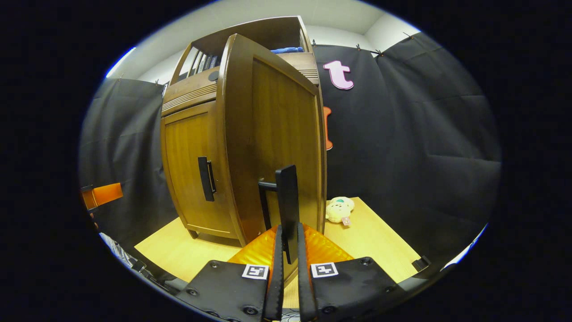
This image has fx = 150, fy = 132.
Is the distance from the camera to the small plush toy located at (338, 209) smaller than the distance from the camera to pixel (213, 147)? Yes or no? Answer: no
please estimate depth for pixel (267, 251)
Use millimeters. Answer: 86 millimeters
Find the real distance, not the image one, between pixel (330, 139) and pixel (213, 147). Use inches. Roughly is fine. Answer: 24 inches
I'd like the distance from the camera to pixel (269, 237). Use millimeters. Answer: 107 millimeters
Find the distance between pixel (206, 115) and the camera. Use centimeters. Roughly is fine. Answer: 25 centimeters
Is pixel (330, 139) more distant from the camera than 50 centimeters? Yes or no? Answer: yes
